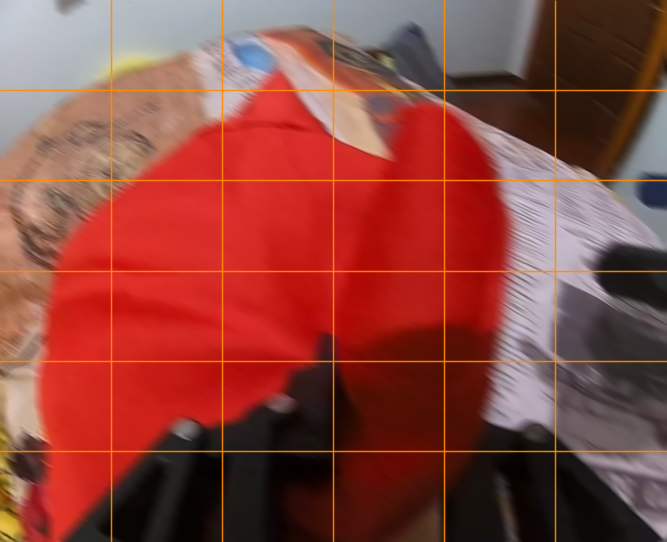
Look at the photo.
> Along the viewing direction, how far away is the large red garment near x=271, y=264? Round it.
That's 14 cm.
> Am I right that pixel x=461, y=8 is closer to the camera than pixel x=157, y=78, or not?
no
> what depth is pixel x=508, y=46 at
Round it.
It's roughly 135 cm from the lens.
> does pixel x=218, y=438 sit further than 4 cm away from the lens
yes
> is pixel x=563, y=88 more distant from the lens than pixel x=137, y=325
yes
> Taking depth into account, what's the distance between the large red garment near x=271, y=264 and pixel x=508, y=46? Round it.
That's roughly 212 cm.
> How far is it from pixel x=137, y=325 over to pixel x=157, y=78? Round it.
I get 46 cm.
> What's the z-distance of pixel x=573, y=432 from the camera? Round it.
Somewhere near 12 cm.
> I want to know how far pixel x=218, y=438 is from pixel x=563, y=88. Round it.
About 209 cm apart.
